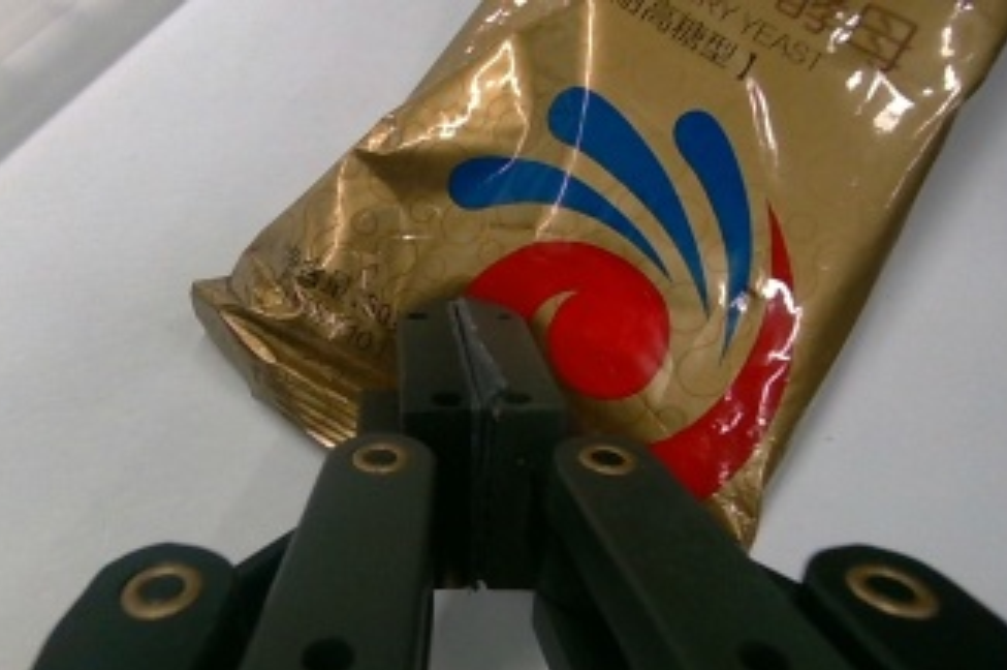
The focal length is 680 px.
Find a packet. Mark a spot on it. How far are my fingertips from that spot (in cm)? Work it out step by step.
Where the fingertips would meet: pixel (469, 384), depth ≈ 11.2 cm
Packet: pixel (639, 175), depth ≈ 9.1 cm
Forward = object depth − fingertip depth = 9.1 − 11.2 = -2.1 cm
Right of the fingertips ≈ 2.1 cm
Down from the fingertips ≈ -2.9 cm
Total distance = √(forward² + right² + down²) = √((-2.1)² + 2.1² + (-2.9)²) = 4.2 cm
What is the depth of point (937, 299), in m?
0.12
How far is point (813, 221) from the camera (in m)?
0.09
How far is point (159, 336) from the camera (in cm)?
12.2
